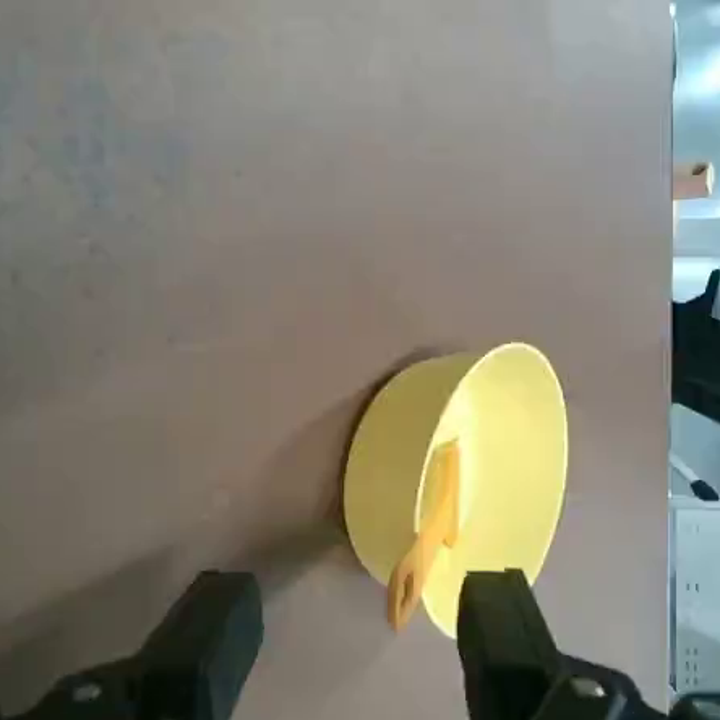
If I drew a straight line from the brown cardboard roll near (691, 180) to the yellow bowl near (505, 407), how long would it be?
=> 1953 mm.
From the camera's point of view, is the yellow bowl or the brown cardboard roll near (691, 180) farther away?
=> The brown cardboard roll.
